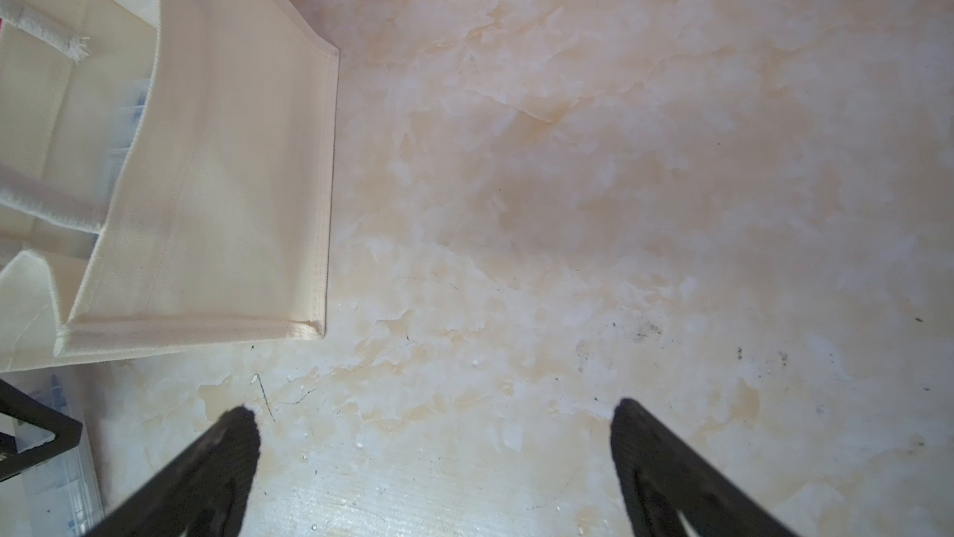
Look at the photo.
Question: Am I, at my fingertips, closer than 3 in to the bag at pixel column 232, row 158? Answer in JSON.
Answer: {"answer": false}

